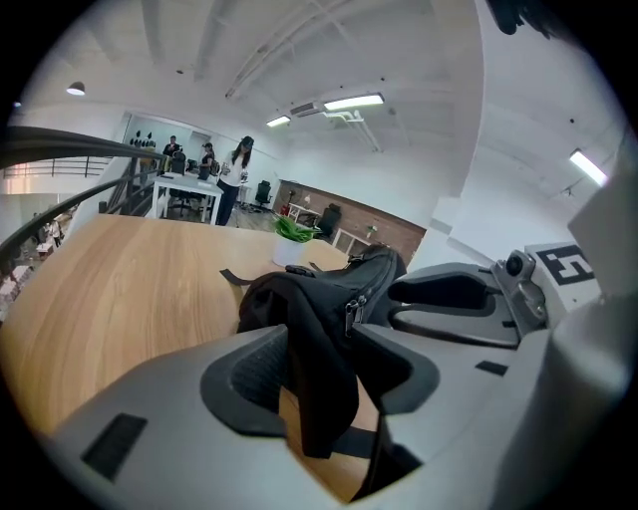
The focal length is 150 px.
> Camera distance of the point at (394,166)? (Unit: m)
The point at (394,166) sits about 2.79 metres away.
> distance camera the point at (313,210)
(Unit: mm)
It's roughly 4285 millimetres from the lens.
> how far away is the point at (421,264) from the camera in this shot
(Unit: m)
I'd estimate 2.47 metres.
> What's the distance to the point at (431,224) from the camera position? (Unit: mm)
About 2323 millimetres.
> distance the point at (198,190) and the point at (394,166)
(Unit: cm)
Roughly 348 centimetres.
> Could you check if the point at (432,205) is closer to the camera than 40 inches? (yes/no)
no
